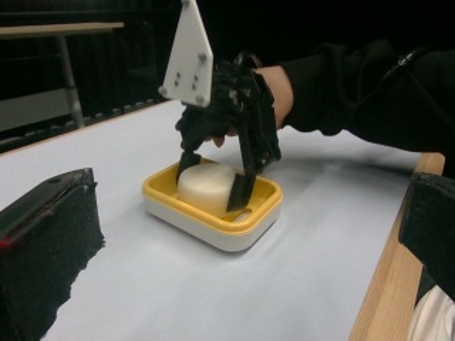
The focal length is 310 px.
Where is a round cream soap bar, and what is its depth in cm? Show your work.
Pixel: (206, 179)
Edge pixels: (178, 181), (229, 192)
Apparent span = √((229 − 178)² + (192 − 181)²) = 52 px
Real span ≈ 5.2 cm
Depth = focal length × real span / apparent span = 310 × 5.2 / 52 = 31.0 cm
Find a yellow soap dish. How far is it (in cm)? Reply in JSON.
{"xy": [233, 230], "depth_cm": 26.3}
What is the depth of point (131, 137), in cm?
52.8
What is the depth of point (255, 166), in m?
0.288
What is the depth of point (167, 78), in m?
0.266
